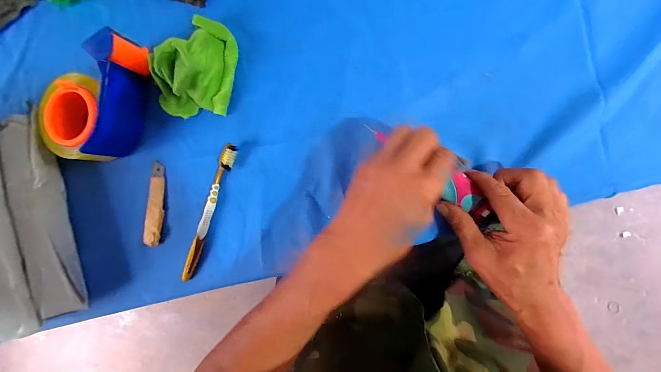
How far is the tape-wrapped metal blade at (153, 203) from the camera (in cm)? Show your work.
Opposite edges: (162, 164), (150, 246)
Actual span across the view: about 11.2 cm
Span in the image = sqrt((162 - 150)^2 + (246 - 164)^2) = 83 px
Focal length: about 290 px
Distance from the camera = focal length * actual span / span in the image = 290 * 11.2 / 83 = 39.1 cm
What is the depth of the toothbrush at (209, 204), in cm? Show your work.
Opposite edges: (232, 143), (183, 281)
Actual span across the view: about 18.8 cm
Span in the image = sqrt((232 - 183)^2 + (281 - 143)^2) = 146 px
Distance from the camera = focal length * actual span / span in the image = 290 * 18.8 / 146 = 37.3 cm
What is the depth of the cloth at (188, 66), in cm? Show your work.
Opposite edges: (194, 15), (193, 115)
Actual span across the view: about 12.5 cm
Span in the image = sqrt((194 - 193)^2 + (115 - 15)^2) = 100 px
Distance from the camera = focal length * actual span / span in the image = 290 * 12.5 / 100 = 36.2 cm
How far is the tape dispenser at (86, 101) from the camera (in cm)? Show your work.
Opposite edges: (103, 27), (103, 161)
Actual span across the view: about 17.1 cm
Span in the image = 161 - 27 = 134 px
Distance from the camera = focal length * actual span / span in the image = 290 * 17.1 / 134 = 37.0 cm
